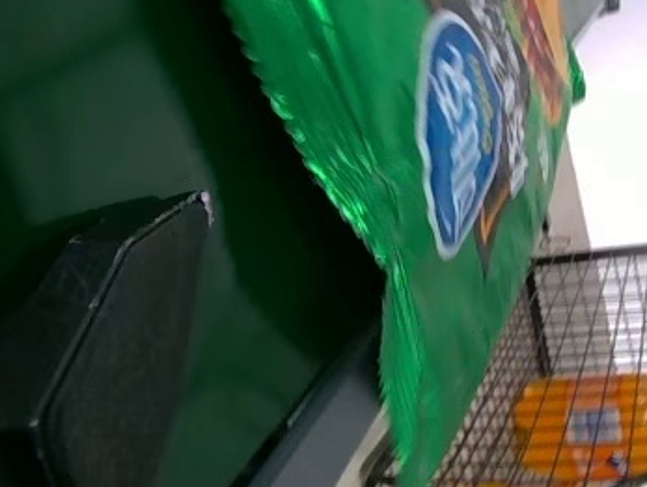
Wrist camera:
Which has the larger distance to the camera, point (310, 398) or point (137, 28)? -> Point (310, 398).
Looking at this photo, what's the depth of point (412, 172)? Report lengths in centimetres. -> Approx. 11.7 centimeters.
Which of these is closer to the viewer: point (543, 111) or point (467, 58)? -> Point (467, 58).
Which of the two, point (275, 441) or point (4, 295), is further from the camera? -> Point (275, 441).
